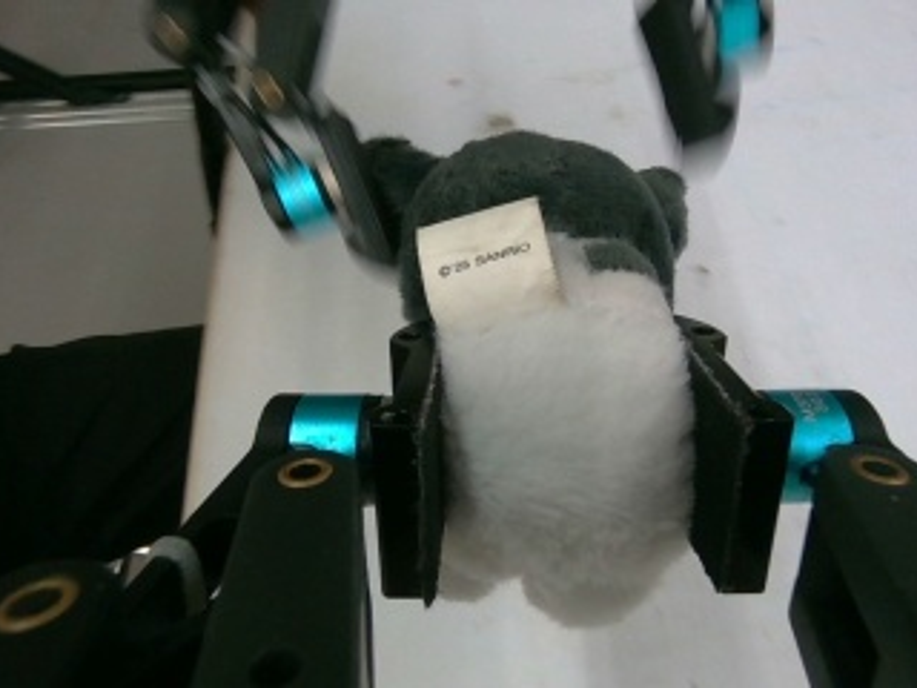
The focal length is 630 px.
Operator: To pick up the white tag, how wide is it across? Answer in centimeters.
Robot: 1.9 centimeters.
Operator: Depth to the plush toy, please. Answer in centimeters.
Robot: 8.7 centimeters.
Operator: Distance, the plush toy located at column 568, row 414 to the white tag located at column 485, row 250? Answer in centimeters.
Robot: 2.8 centimeters.
Operator: How much distance separates the camera from the white tag? Answer in centimeters.
Robot: 9.5 centimeters.
